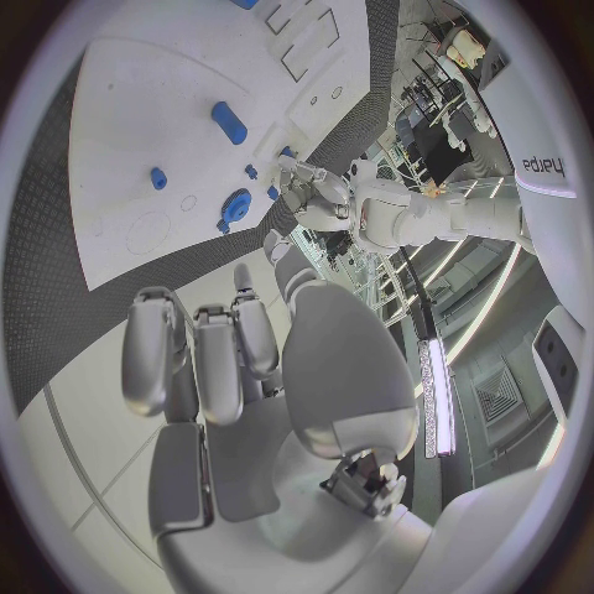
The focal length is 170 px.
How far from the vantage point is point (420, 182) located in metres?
2.95

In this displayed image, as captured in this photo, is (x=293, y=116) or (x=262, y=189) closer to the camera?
(x=293, y=116)

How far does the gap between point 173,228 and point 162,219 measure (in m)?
0.03

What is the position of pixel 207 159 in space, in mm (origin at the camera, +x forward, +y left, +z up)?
(157, 99, 132)

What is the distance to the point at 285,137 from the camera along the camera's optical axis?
0.22m

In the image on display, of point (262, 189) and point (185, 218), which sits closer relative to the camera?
point (185, 218)

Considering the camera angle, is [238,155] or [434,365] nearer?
[238,155]

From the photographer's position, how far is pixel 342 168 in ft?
1.78

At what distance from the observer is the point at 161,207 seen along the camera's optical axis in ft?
0.51

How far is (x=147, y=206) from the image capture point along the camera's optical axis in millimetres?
135

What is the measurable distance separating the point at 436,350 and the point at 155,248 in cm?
84.8

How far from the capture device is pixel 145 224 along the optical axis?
0.490 ft

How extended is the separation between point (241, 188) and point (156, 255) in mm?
168

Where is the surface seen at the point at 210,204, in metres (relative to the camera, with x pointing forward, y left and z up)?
(0.230, 0.126, 0.118)

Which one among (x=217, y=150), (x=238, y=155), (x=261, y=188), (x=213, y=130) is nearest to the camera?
(x=213, y=130)

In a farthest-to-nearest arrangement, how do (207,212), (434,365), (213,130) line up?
(434,365), (207,212), (213,130)

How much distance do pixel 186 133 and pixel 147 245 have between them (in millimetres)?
139

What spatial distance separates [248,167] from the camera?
224mm

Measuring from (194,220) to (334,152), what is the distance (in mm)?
392

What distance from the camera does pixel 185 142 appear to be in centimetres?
11.7

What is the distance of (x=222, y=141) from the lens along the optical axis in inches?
5.98

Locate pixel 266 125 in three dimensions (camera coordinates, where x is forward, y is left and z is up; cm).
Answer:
(17.7, 3.3, 18.5)

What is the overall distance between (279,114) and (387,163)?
2922mm
